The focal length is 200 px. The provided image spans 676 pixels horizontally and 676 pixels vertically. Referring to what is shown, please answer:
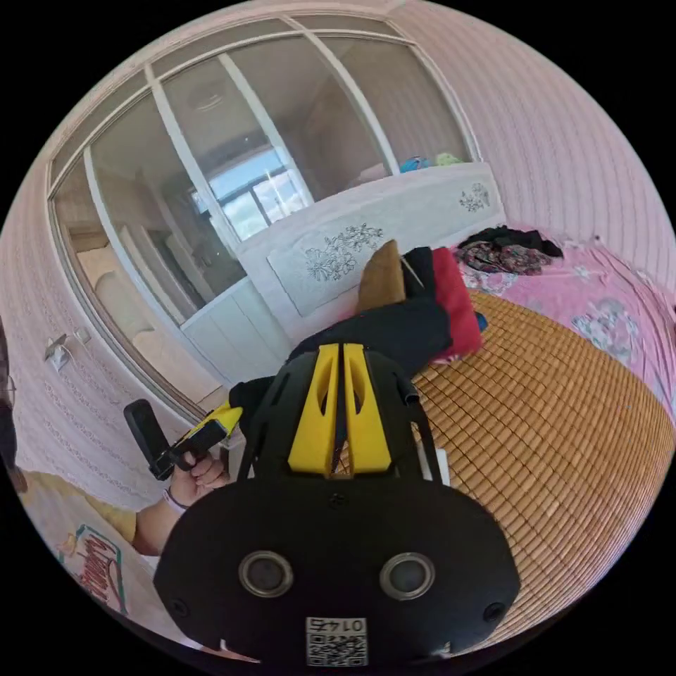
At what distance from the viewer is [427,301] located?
0.451 meters
